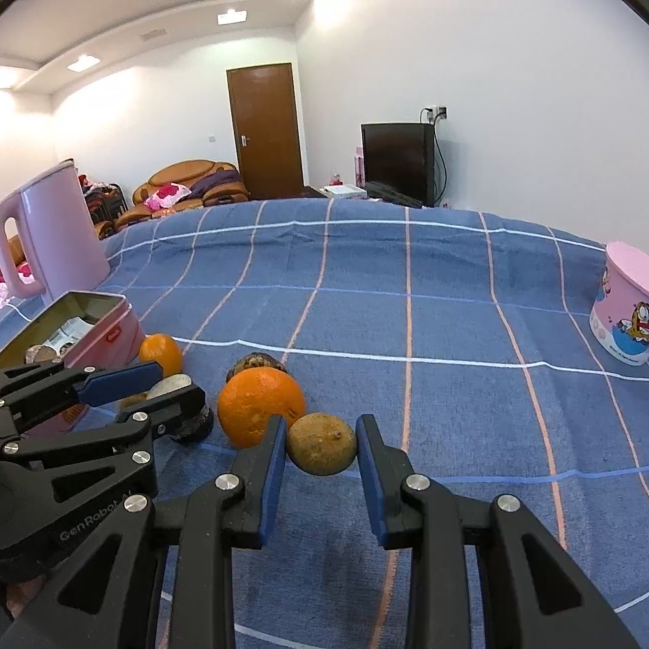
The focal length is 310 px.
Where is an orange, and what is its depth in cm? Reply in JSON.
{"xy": [258, 393], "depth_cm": 14.6}
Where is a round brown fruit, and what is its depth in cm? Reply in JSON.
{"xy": [321, 445], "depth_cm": 10.6}
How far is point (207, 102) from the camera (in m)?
2.877
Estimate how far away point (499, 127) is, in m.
0.851
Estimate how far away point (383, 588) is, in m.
0.098
